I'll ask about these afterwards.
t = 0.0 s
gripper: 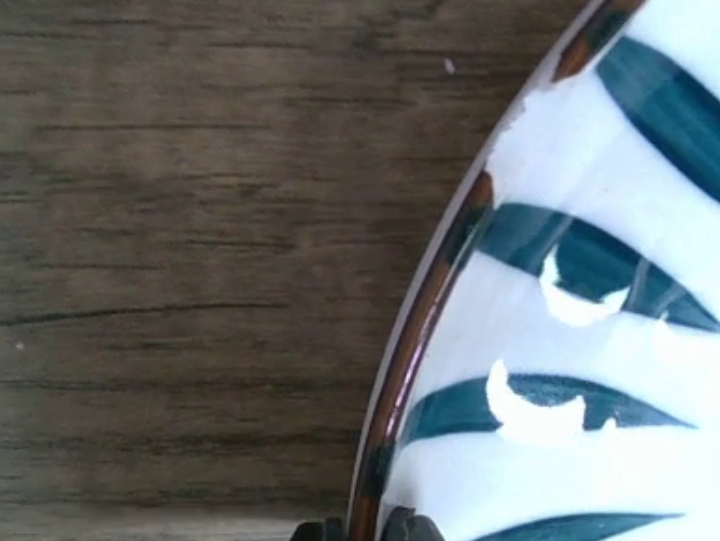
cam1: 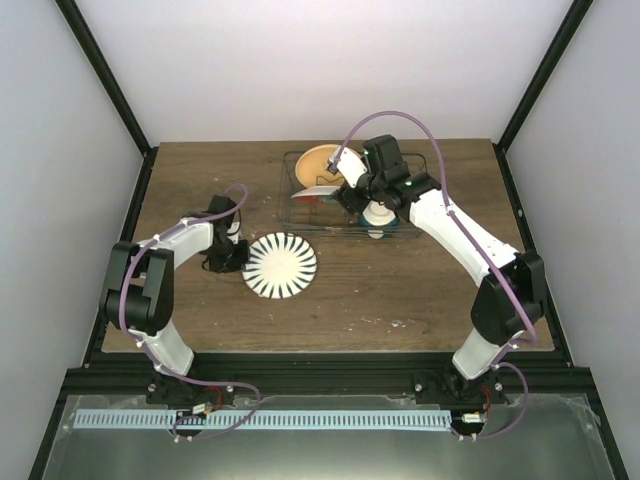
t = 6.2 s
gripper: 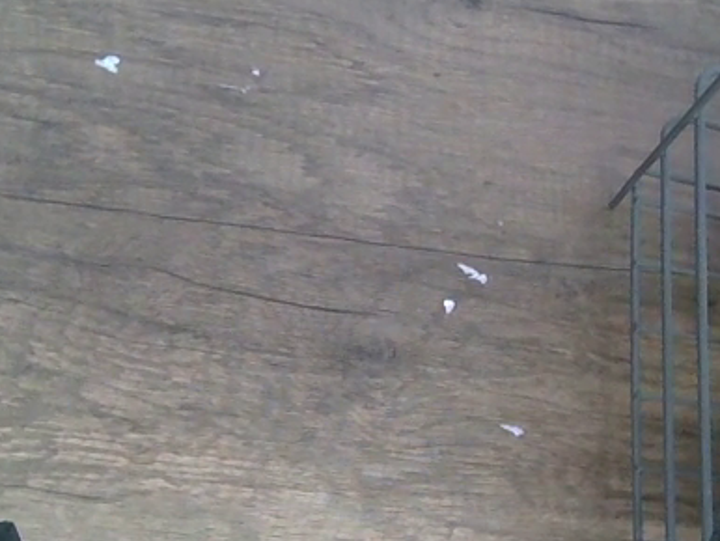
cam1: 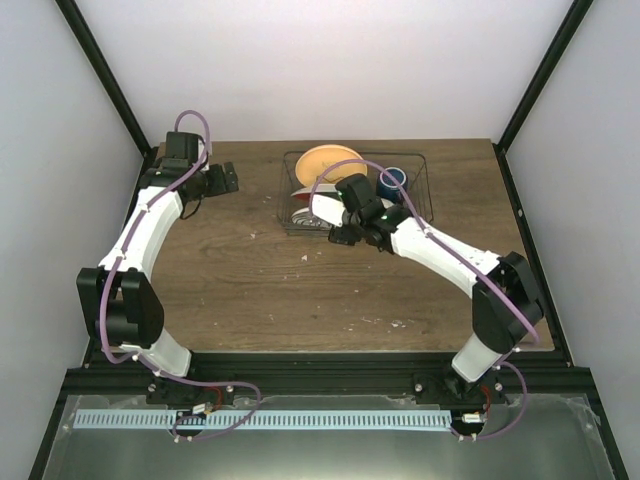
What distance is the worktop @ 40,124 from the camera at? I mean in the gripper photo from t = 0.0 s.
8cm
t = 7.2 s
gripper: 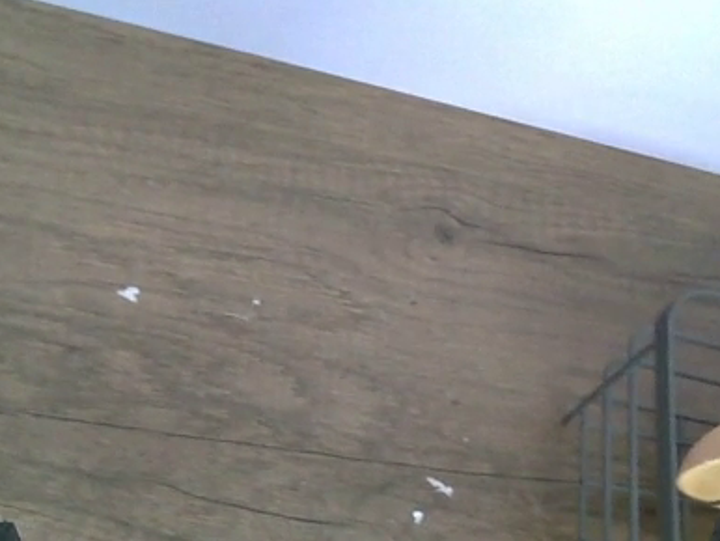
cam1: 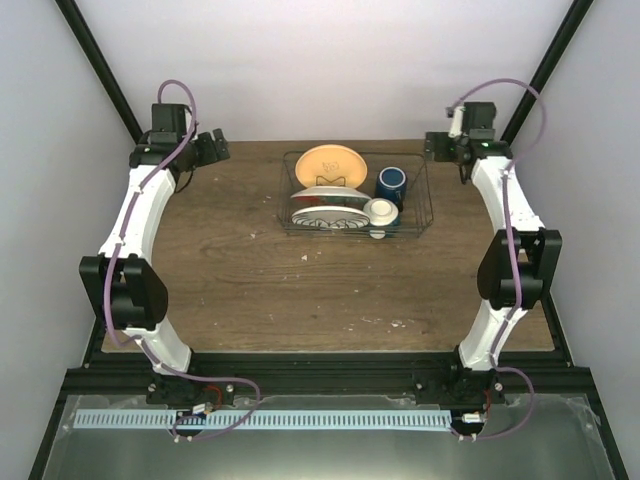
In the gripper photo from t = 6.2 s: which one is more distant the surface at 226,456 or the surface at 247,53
the surface at 247,53
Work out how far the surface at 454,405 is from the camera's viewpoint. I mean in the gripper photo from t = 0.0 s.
9cm
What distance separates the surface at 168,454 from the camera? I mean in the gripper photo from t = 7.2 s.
34cm
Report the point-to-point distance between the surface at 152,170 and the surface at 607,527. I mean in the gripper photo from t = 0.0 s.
8cm
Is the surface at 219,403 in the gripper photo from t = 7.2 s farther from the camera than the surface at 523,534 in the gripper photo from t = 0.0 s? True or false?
true
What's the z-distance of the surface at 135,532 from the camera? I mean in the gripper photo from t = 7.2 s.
32cm
